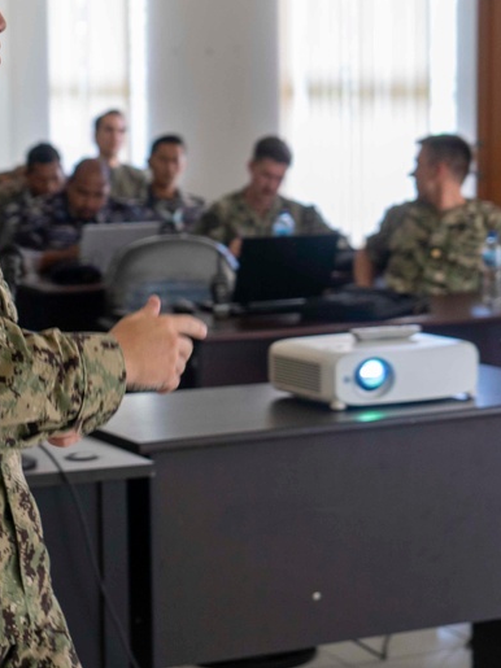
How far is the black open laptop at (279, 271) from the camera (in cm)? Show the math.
Edges: (237, 270), (334, 270)
Real size ~ 31.8 cm
Apparent size = 334 - 237 = 97 px
Focal length ~ 1530 px
Distance from the camera = focal length * real size / apparent size = 1530 * 31.8 / 97 = 501.6 cm
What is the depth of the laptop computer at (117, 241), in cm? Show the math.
Edges: (80, 237), (159, 232)
Real size ~ 33.5 cm
Apparent size = sqrt((159 - 80)**2 + (237 - 232)**2) = 79 px
Distance from the camera = focal length * real size / apparent size = 1530 * 33.5 / 79 = 648.8 cm
